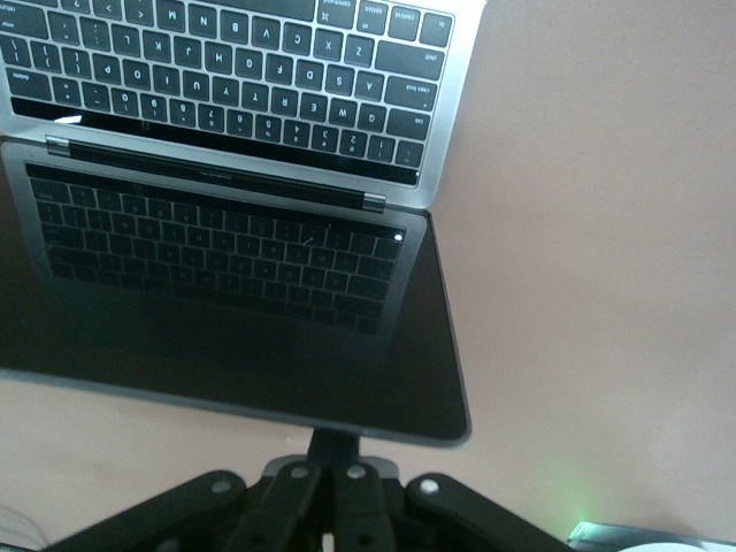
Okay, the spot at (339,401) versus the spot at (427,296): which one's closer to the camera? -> the spot at (339,401)
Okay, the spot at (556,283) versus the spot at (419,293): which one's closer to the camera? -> the spot at (419,293)
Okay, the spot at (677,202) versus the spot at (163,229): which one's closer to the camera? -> the spot at (163,229)
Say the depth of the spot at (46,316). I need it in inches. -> 5.9 in
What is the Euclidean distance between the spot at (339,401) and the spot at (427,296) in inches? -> 3.3 in
